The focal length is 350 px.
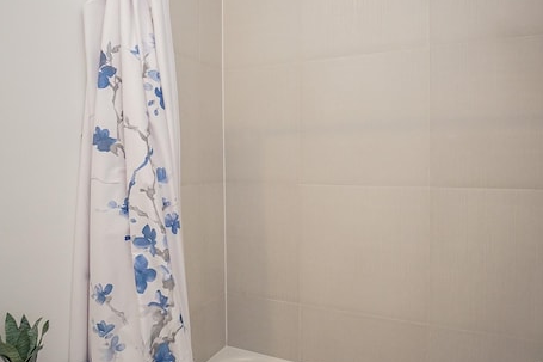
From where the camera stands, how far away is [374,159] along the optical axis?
1318 millimetres

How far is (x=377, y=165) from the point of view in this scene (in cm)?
131

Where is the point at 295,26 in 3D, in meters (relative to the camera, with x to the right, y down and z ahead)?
(0.10, -0.63, 1.42)

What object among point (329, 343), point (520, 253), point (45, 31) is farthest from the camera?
point (329, 343)

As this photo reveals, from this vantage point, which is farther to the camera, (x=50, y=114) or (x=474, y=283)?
(x=474, y=283)

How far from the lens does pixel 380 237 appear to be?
1323 millimetres

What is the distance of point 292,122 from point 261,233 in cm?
50

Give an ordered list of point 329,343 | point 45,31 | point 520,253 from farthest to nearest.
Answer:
point 329,343, point 520,253, point 45,31

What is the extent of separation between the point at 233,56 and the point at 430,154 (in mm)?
920

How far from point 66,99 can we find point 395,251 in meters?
1.18

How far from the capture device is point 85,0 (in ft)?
3.30

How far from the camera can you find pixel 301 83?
1422 millimetres

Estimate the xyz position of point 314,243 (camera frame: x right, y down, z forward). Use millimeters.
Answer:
(177, 253, 1440)

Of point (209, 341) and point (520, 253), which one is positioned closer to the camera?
point (520, 253)

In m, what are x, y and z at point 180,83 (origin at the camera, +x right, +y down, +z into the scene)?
(-0.35, -0.38, 1.35)

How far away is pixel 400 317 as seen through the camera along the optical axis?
131 centimetres

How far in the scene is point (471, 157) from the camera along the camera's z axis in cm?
118

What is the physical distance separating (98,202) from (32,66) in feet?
1.24

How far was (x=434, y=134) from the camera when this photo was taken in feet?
4.02

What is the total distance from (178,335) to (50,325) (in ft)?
1.10

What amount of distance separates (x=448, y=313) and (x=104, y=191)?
3.91ft

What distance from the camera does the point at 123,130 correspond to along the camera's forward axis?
0.95m

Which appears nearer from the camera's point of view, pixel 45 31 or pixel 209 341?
pixel 45 31
